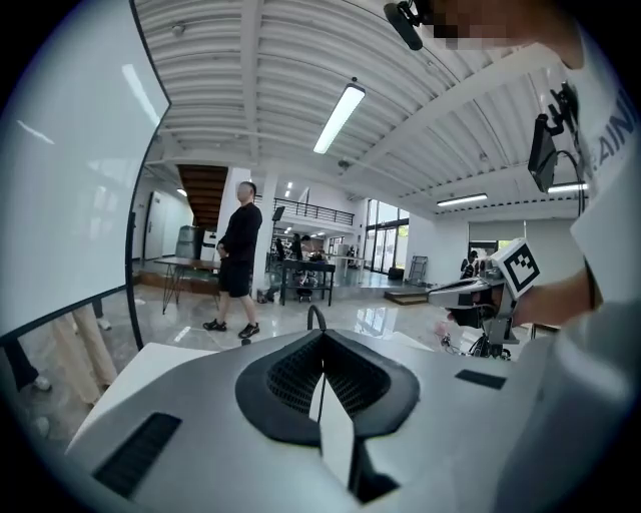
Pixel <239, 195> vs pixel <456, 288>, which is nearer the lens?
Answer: Pixel <456, 288>.
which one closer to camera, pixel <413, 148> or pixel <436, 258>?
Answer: Pixel <413, 148>.
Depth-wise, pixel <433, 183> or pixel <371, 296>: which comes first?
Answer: Pixel <433, 183>.
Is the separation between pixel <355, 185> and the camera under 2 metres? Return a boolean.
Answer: False
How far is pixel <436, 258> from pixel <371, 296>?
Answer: 2.87 metres.
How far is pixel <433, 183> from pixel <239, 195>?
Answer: 3.83 metres.
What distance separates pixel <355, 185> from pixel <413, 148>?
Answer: 1.66 metres.
